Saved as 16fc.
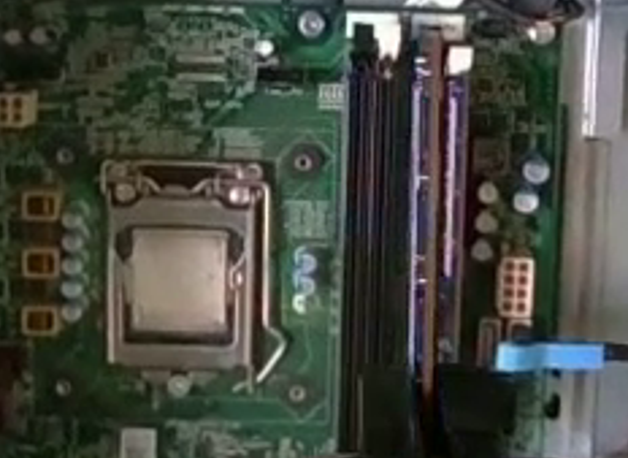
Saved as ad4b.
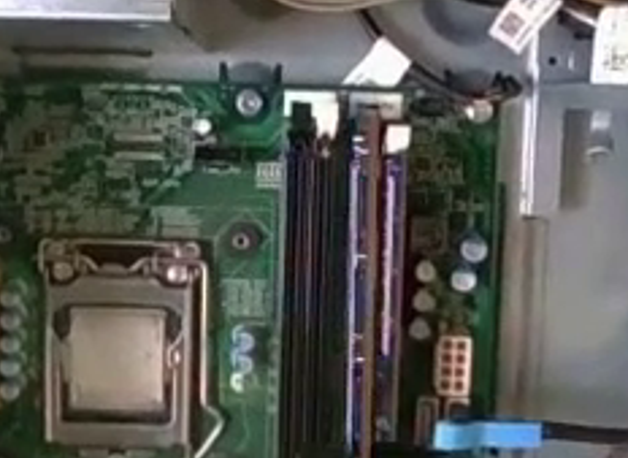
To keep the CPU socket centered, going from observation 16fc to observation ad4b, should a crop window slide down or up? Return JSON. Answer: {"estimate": "down"}
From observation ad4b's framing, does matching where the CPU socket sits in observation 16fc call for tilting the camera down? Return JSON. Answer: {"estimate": "yes"}
